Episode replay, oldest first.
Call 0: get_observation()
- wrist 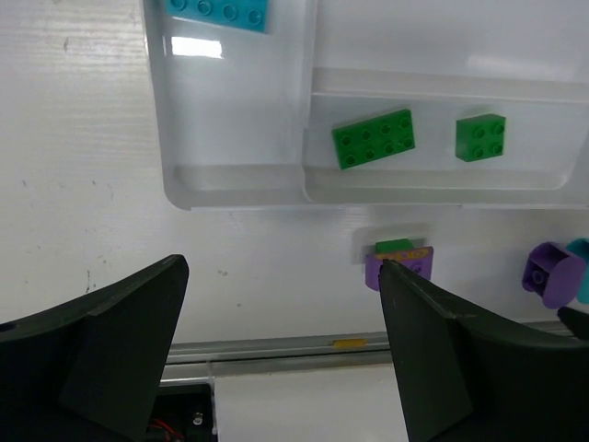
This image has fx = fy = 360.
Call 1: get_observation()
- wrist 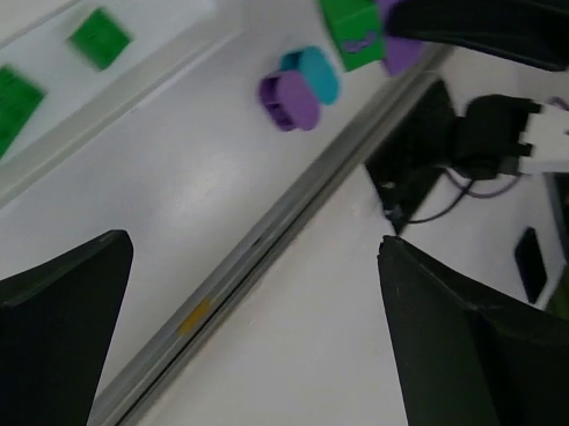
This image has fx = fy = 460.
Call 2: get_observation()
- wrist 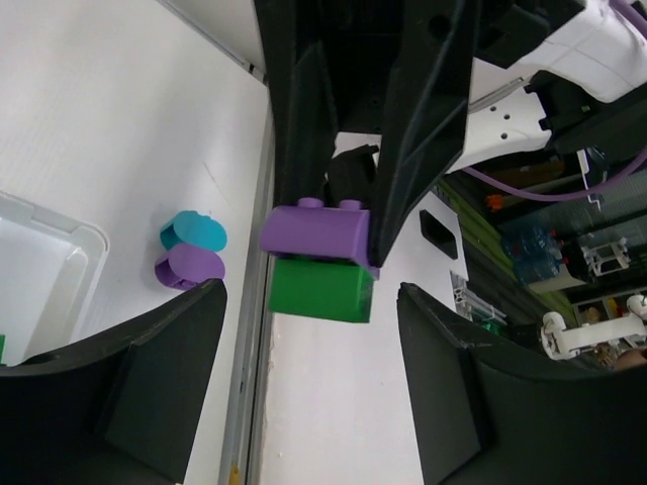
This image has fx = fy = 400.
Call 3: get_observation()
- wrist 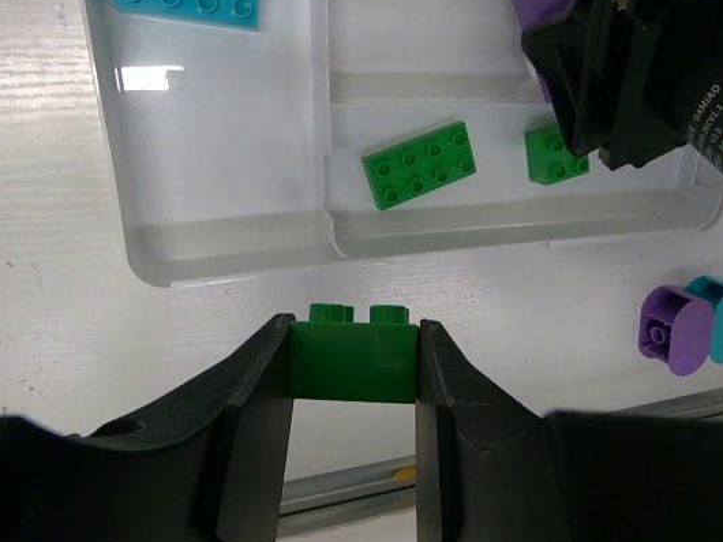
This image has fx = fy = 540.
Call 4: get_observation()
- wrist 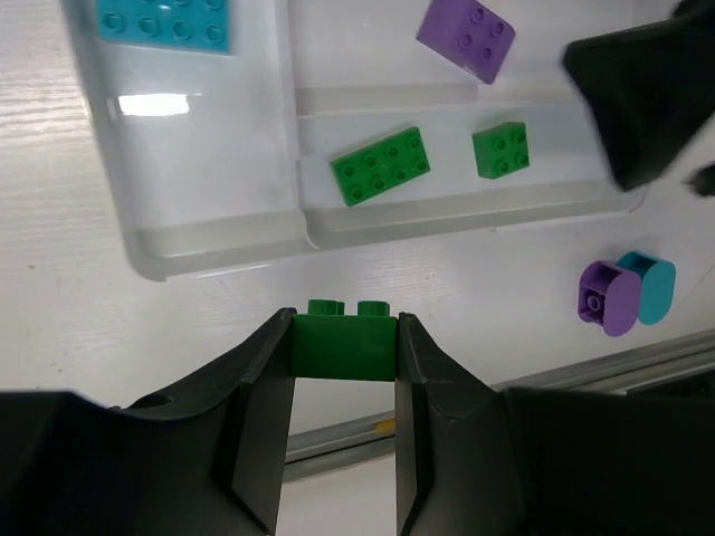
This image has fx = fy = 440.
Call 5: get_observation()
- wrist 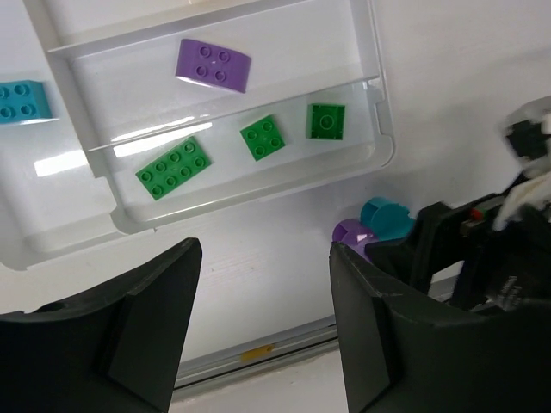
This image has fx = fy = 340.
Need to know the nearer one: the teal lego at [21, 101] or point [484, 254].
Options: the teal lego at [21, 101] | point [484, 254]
point [484, 254]
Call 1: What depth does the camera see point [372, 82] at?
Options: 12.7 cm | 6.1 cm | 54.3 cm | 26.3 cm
54.3 cm
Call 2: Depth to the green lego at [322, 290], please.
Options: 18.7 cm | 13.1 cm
13.1 cm
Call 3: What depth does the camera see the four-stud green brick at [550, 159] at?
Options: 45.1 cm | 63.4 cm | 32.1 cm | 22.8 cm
32.1 cm
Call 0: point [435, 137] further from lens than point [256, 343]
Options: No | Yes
No
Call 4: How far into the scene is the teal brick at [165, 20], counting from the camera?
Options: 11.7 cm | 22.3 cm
22.3 cm
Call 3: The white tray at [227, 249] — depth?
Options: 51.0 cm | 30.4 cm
30.4 cm
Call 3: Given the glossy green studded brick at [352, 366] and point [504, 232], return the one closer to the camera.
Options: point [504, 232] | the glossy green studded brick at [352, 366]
the glossy green studded brick at [352, 366]
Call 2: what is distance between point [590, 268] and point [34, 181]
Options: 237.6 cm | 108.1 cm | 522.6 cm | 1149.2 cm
522.6 cm
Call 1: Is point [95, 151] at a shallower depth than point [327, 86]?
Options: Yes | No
Yes
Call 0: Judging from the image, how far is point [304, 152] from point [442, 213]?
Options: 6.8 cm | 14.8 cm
14.8 cm
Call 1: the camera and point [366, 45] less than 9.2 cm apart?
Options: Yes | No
No
